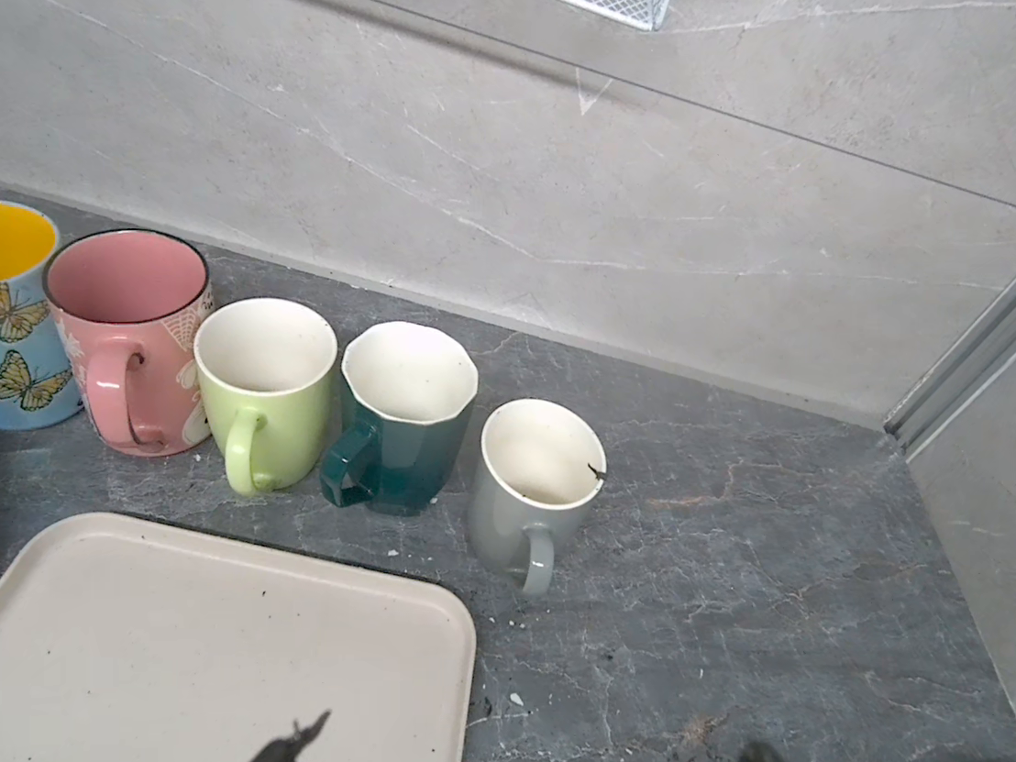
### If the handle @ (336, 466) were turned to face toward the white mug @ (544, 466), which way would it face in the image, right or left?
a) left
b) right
b

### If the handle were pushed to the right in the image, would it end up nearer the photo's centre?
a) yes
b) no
a

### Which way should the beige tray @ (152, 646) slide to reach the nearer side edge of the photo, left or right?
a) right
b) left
b

